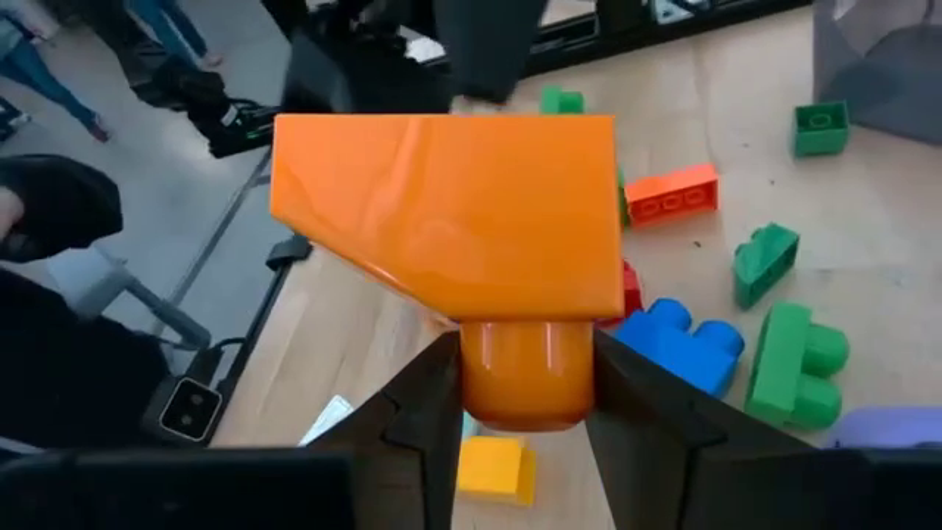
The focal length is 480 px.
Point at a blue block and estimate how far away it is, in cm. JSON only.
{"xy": [698, 355], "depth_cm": 27.0}
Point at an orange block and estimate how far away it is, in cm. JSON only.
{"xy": [679, 193], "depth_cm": 35.3}
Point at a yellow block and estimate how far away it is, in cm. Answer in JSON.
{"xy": [495, 461], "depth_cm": 27.9}
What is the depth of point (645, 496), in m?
0.07
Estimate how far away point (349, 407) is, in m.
0.36
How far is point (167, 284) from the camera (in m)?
2.17
